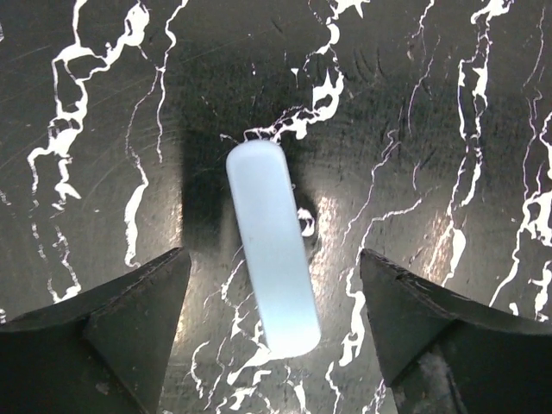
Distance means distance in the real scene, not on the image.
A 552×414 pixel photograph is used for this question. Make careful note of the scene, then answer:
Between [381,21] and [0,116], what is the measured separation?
0.683 ft

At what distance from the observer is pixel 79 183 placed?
18.3 centimetres

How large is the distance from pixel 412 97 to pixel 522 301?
15.7cm

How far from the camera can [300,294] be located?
0.158 m

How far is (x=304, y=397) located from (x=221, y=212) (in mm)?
137

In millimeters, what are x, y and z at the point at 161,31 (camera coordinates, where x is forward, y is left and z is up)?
(173, 60, 93)

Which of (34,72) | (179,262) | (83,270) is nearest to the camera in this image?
(179,262)

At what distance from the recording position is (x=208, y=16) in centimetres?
17.3

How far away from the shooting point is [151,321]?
0.104 meters

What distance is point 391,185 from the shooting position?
0.656ft

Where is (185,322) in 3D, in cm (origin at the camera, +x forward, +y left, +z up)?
(20.5, 5.6, -6.8)

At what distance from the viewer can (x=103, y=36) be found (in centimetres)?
17.0

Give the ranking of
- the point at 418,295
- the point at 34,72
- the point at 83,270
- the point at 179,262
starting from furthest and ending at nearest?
the point at 83,270 → the point at 34,72 → the point at 179,262 → the point at 418,295

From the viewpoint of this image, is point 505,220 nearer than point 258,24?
No

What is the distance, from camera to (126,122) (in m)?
0.180

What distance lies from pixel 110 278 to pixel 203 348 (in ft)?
0.231

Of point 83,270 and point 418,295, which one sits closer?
point 418,295

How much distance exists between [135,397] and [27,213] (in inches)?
5.63

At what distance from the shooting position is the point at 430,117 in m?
0.194

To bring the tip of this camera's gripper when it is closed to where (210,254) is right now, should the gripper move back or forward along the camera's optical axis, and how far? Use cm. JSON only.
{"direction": "forward", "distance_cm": 4.9}

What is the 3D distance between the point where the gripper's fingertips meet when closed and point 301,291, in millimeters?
25

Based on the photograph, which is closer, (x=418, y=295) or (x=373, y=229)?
(x=418, y=295)

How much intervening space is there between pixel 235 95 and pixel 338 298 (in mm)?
136

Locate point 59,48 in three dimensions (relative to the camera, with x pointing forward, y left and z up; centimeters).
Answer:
(17.0, 11.1, 8.2)

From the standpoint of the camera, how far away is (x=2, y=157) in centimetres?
17.7

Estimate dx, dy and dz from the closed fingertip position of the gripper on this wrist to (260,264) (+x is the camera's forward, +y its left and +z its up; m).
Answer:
(0.007, 0.006, -0.006)

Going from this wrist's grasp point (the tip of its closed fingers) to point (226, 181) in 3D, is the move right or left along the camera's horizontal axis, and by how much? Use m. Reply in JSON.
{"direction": "left", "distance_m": 0.027}
